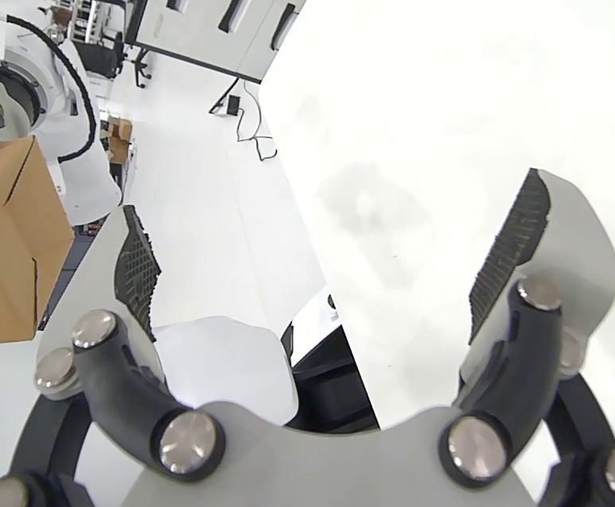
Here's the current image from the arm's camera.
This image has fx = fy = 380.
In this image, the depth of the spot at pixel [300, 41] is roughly 0.636 metres.
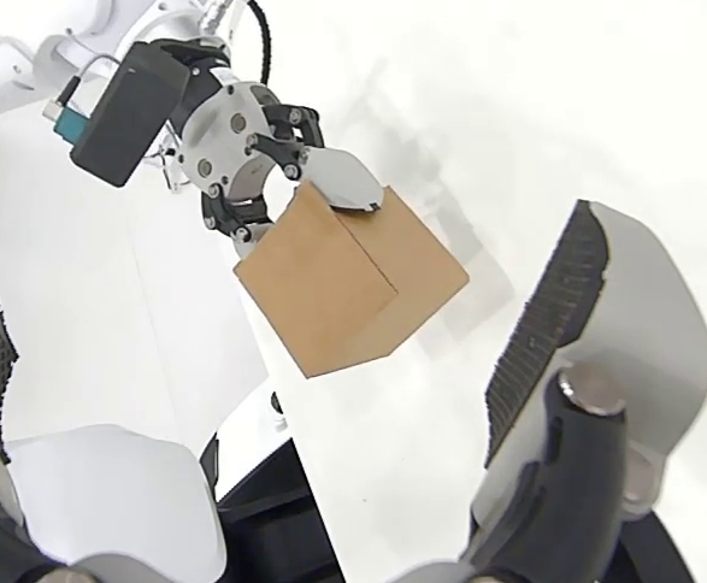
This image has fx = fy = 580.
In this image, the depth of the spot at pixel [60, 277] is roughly 2.761 metres.
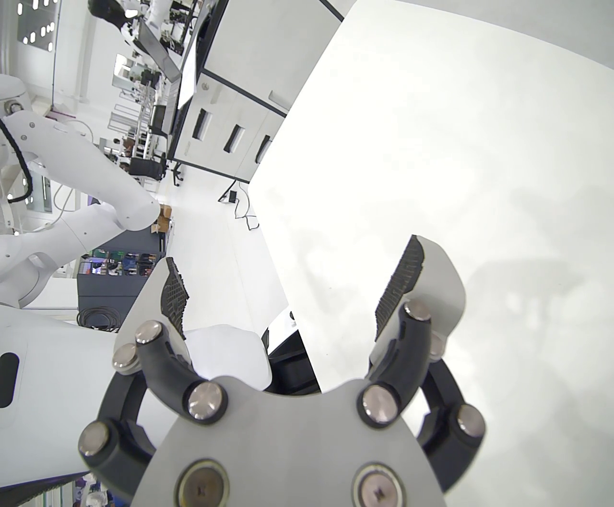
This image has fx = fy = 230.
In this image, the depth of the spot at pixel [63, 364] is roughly 0.320 metres.
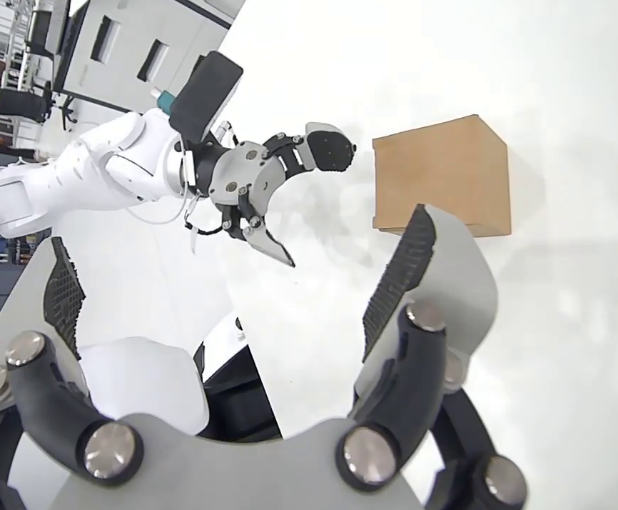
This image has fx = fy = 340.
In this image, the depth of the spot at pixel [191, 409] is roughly 0.530 metres.
